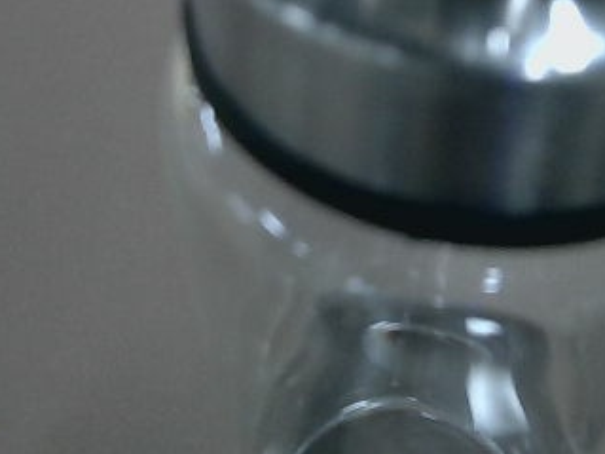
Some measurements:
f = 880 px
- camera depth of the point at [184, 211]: 25 cm
